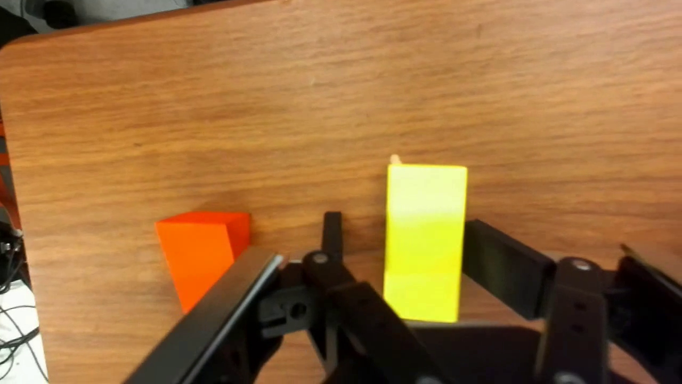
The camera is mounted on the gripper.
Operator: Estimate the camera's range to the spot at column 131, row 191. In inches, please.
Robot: 7.2 inches
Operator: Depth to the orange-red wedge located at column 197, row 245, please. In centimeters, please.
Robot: 15.7 centimeters
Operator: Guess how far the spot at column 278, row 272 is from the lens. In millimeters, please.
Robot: 118 millimeters
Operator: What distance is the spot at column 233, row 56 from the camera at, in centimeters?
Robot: 16.8 centimeters
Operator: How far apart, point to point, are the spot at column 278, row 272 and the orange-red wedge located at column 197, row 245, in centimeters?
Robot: 5.5 centimeters
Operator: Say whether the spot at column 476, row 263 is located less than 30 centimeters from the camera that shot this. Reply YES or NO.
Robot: YES
